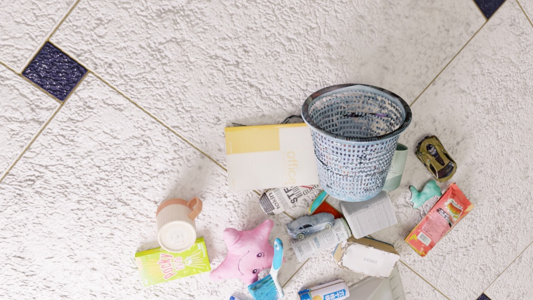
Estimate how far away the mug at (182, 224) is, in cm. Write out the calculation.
Edge pixels: (178, 198), (178, 252)
Actual span ≈ 11.7 cm
Span in the image = 252 - 198 = 54 px
Focal length ≈ 480 px
Depth = focal length · actual span / span in the image = 480 · 11.7 / 54 = 104.0 cm
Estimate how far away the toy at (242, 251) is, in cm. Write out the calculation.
Edge pixels: (210, 278), (272, 221)
Actual span ≈ 20.2 cm
Span in the image = √((272 - 210)² + (278 - 221)²) = 84 px
Depth = focal length · actual span / span in the image = 480 · 20.2 / 84 = 115.4 cm
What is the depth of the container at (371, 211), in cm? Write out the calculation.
Edge pixels: (346, 221), (392, 204)
Actual span ≈ 12.2 cm
Span in the image = √((392 - 346)² + (221 - 204)²) = 49 px
Depth = focal length · actual span / span in the image = 480 · 12.2 / 49 = 119.5 cm
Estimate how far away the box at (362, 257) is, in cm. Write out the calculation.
Edge pixels: (337, 246), (395, 264)
Actual span ≈ 16.3 cm
Span in the image = √((395 - 337)² + (264 - 246)²) = 61 px
Depth = focal length · actual span / span in the image = 480 · 16.3 / 61 = 128.3 cm
